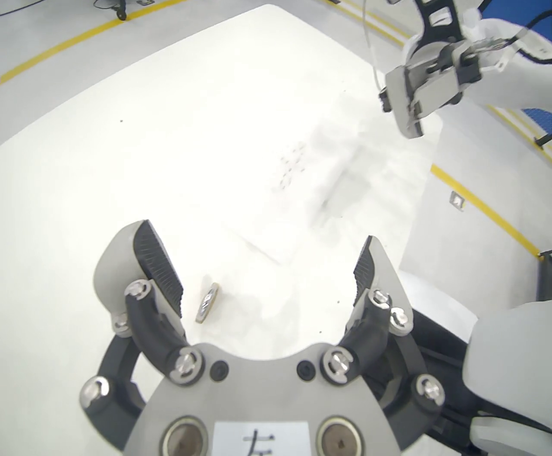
Q: What margin of depth does the counter at (129, 150) have over the lock at (207, 302)?
(A) 53 millimeters
(B) 82 millimeters
A: (A)
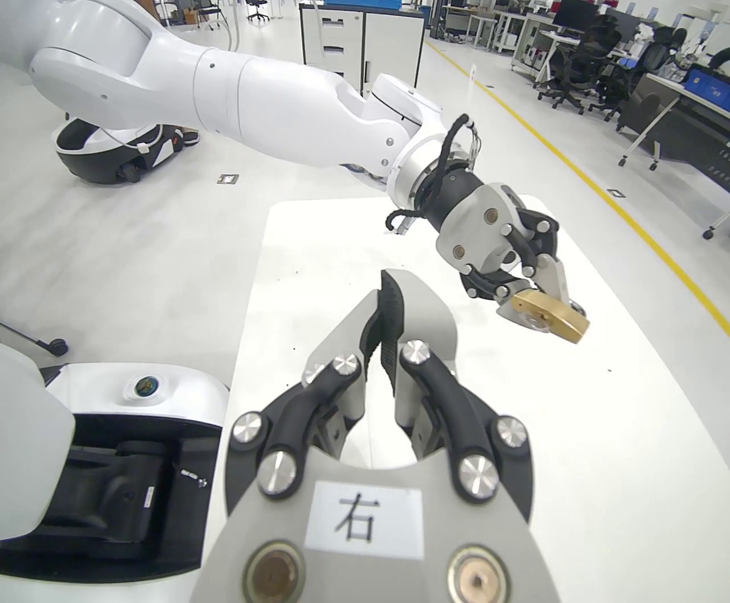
Q: What margin of depth does the spot at (590, 39) have over the spot at (226, 247)?
(A) 3262 millimeters
(B) 1015 millimeters
(C) 5848 millimeters
(D) 1820 millimeters
A: (D)
